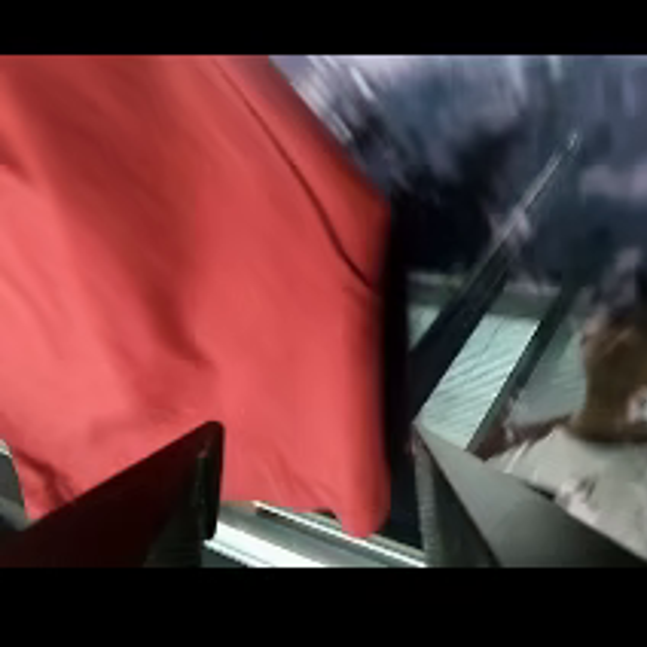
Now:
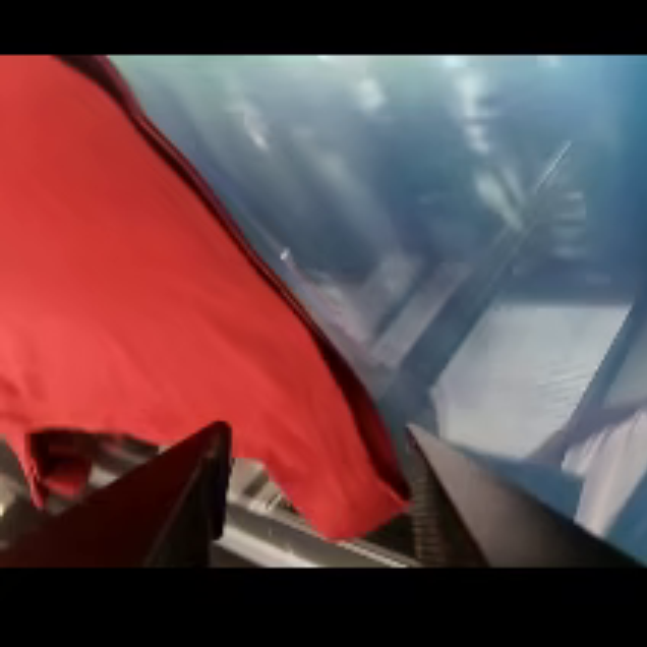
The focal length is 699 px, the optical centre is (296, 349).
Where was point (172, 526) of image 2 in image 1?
on the gripper
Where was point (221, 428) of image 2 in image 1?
on the gripper
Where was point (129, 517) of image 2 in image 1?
on the gripper
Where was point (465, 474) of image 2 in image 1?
on the gripper
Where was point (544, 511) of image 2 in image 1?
on the gripper
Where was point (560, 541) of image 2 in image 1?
on the gripper
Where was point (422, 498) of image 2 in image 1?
on the gripper
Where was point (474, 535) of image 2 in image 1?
on the gripper
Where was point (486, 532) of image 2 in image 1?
on the gripper
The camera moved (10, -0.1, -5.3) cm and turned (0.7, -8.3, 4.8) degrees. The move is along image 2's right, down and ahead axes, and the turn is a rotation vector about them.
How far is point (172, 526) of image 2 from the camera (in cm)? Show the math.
Match in image 1: it moves with the camera, so can't triangulate
Depth ≈ 12.1 cm
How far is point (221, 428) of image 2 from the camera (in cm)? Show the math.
Match in image 1: it moves with the camera, so can't triangulate
Depth ≈ 15.8 cm
